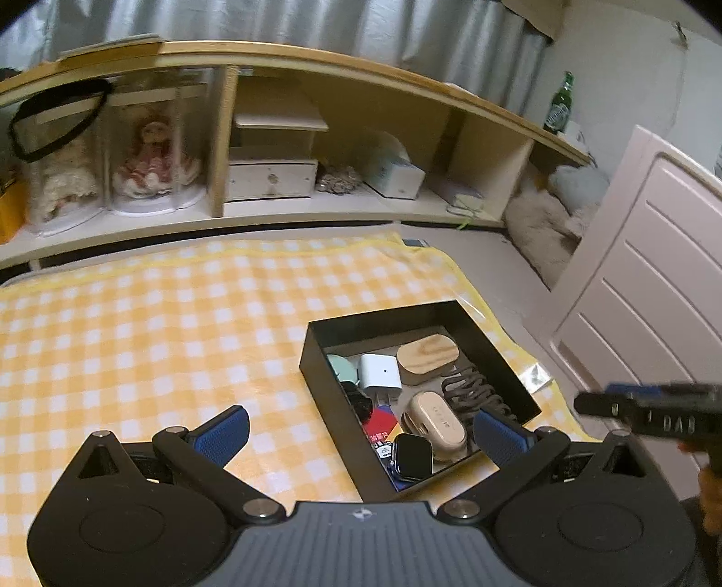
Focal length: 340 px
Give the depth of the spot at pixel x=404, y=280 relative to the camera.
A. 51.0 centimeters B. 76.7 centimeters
A
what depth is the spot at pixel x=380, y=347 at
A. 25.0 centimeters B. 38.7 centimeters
B
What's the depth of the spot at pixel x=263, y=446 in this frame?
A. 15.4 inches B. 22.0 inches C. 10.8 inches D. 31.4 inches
C
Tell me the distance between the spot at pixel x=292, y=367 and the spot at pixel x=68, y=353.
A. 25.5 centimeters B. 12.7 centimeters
A
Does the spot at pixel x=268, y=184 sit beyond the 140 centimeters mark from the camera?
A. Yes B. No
B
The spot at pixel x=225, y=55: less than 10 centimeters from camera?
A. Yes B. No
B
